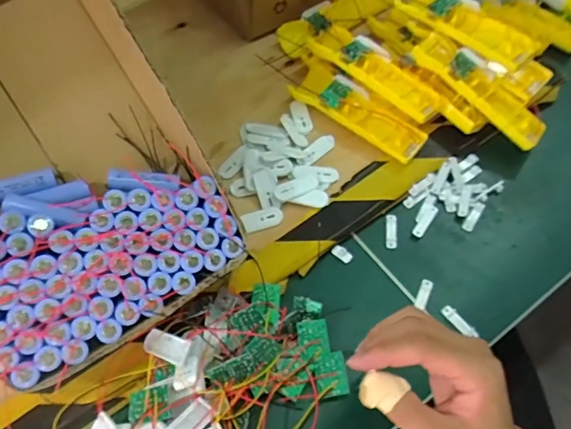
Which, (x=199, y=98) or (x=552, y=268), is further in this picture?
(x=199, y=98)

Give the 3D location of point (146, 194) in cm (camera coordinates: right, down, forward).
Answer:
(-11.2, -1.6, 37.5)

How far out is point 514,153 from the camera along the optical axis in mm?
511

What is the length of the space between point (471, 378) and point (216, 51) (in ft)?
1.632

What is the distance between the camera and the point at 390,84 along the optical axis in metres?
0.514

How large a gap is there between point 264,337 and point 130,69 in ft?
0.917

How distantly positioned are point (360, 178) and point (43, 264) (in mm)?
304

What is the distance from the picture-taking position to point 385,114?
50.9 cm

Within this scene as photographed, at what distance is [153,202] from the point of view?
1.227 ft

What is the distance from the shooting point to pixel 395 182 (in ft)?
1.597

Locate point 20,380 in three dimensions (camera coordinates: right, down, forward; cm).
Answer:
(-19.3, 12.1, 33.8)

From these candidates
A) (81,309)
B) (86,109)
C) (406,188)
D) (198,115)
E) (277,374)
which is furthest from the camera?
(198,115)

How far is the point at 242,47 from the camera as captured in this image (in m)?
0.612

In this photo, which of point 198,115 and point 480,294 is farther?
point 198,115

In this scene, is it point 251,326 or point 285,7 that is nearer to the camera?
point 251,326

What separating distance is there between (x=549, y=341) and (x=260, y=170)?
999 millimetres

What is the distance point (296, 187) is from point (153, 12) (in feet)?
1.137

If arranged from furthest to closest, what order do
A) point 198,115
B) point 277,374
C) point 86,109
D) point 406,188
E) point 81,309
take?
point 198,115 → point 406,188 → point 86,109 → point 277,374 → point 81,309

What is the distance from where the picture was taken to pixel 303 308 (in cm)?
41.9

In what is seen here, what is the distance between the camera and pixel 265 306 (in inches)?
16.46

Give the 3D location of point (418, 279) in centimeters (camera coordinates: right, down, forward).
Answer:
(12.8, 6.3, 44.9)

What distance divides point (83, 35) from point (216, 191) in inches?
8.22

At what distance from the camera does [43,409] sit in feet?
1.292
